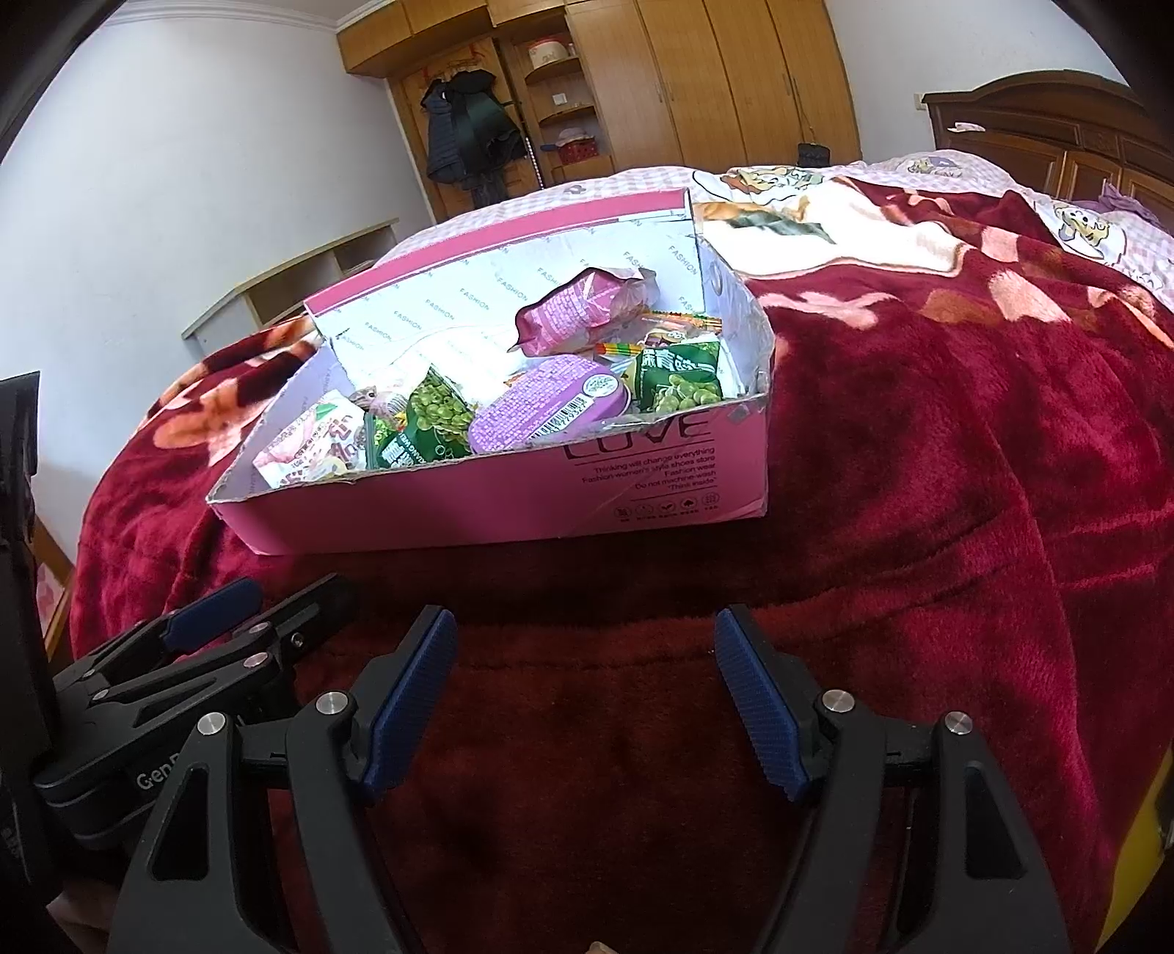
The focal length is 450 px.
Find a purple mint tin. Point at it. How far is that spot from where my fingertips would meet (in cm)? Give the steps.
Where the fingertips would meet: pixel (591, 617), depth ~ 12.9 cm
Purple mint tin: pixel (569, 392), depth ~ 16.2 cm
Forward = object depth - fingertip depth = 16.2 - 12.9 = 3.3 cm
Right of the fingertips ~ -0.8 cm
Down from the fingertips ~ -7.3 cm
Straight-line distance = sqrt(forward**2 + right**2 + down**2) = sqrt(3.3**2 + (-0.8)**2 + (-7.3)**2) = 8.1 cm
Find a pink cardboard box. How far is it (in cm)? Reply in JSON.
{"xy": [695, 465], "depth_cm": 13.8}
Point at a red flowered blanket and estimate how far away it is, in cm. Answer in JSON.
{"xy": [963, 538], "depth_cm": 10.5}
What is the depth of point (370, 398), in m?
0.26
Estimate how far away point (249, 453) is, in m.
0.22
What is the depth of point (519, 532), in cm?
16.5
